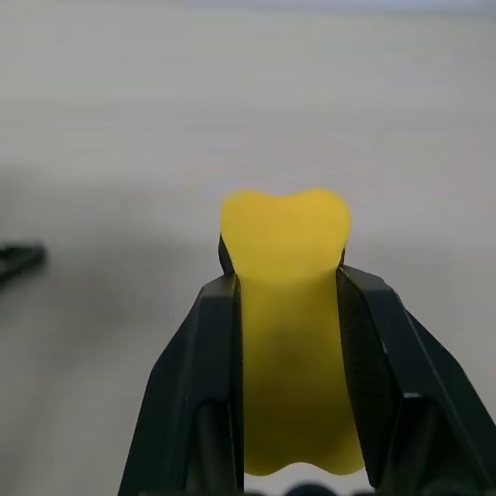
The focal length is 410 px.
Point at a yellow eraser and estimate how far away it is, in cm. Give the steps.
Pixel: (287, 310)
Edges: (284, 196), (298, 462)
Size in the image = sqrt((298 - 284)**2 + (462 - 196)**2) = 266 px
Real size ~ 6.0 cm
Distance = focal length * real size / size in the image = 410 * 6.0 / 266 = 9.2 cm
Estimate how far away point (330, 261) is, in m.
0.10
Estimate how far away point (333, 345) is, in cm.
9.0
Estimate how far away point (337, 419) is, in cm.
8.6
